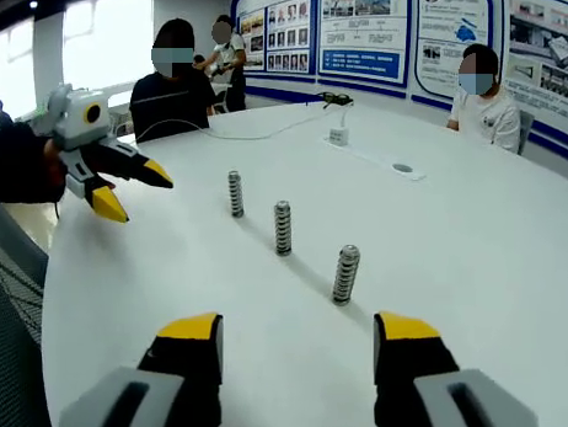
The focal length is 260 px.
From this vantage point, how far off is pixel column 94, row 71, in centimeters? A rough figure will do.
301 cm.
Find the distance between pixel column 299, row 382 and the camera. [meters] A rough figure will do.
0.15 m.
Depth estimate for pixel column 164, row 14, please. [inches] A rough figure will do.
126 in.
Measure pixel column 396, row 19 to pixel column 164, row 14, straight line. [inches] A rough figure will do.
155 in.
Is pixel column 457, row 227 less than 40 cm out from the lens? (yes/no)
Yes.
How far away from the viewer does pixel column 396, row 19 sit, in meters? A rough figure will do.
1.67 m.
